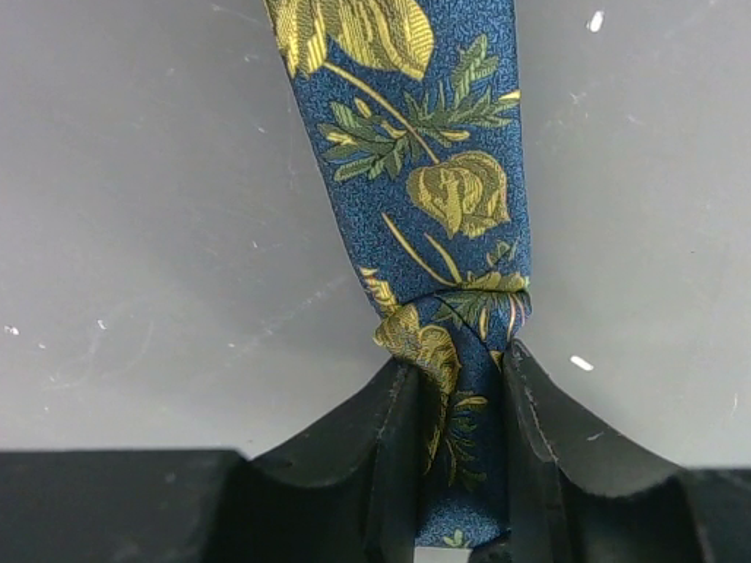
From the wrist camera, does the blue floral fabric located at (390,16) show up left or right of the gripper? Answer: left
